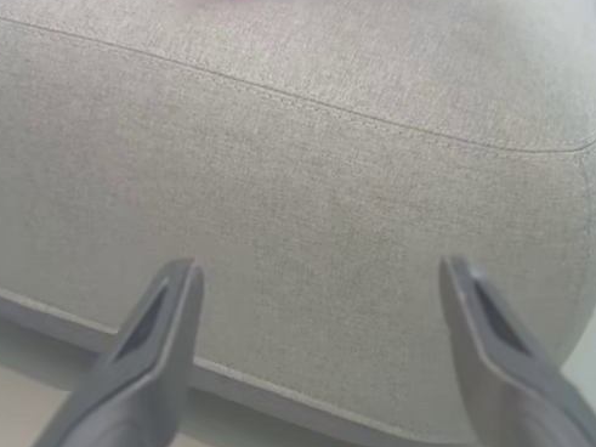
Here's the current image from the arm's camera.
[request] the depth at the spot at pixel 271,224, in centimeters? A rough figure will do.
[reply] Approximately 33 centimeters.
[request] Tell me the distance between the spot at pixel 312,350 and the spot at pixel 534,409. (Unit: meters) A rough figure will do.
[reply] Approximately 0.32 meters.
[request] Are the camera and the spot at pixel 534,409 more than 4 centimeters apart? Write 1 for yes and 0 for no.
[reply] 1
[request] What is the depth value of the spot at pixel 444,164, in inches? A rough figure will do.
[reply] Approximately 12 inches.
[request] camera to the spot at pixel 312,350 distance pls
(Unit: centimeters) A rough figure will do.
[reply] Approximately 38 centimeters.
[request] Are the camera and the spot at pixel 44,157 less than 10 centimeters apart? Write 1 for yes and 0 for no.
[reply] 0
